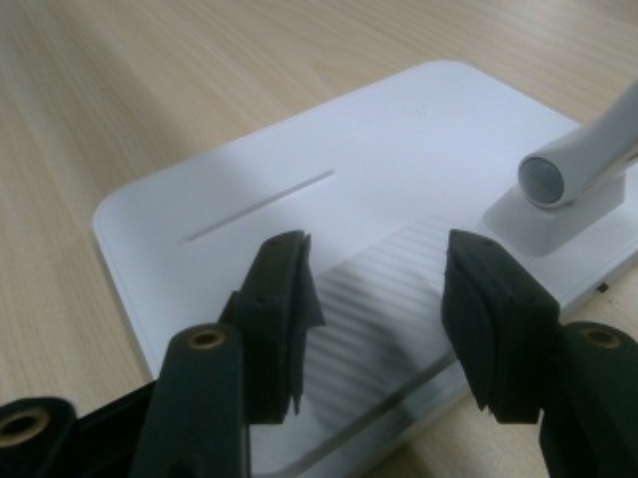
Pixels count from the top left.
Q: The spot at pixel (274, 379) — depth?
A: Depth: 2.7 inches.
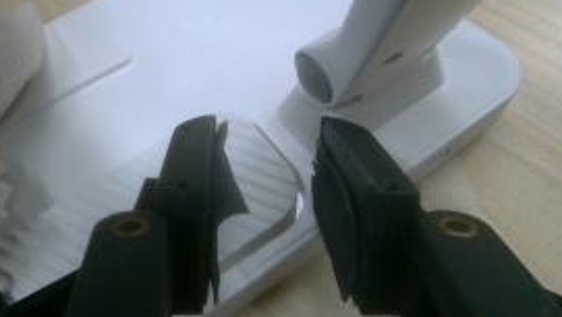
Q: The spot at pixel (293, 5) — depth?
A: Depth: 5.9 inches.
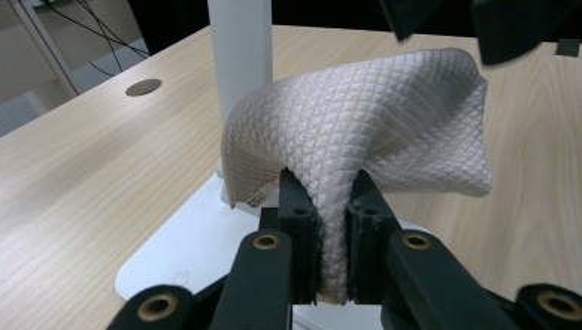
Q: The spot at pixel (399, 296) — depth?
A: Depth: 2.6 inches.
